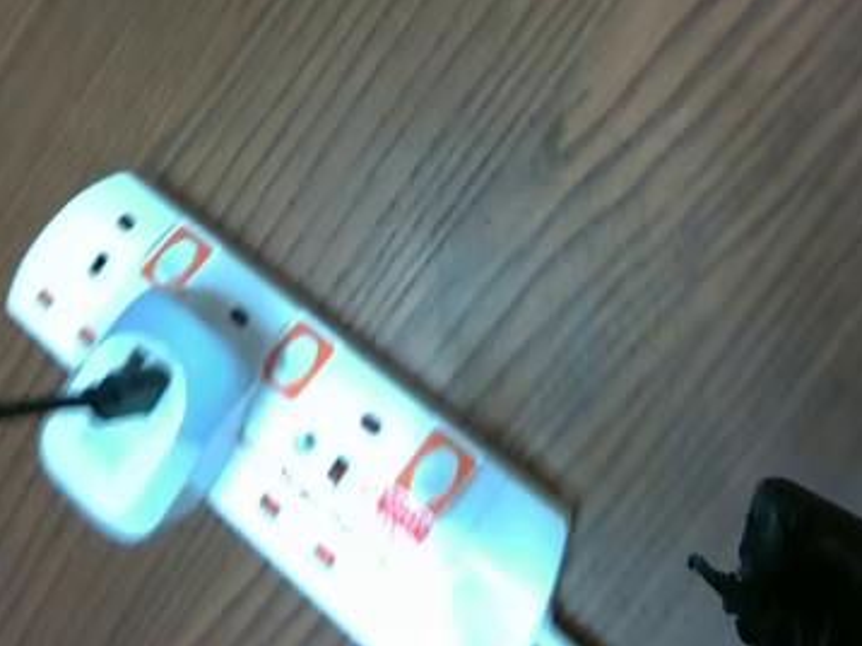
the black plug sideways correction: left 2.7 in
TCP to the black plug along tool axis: 4.3 in
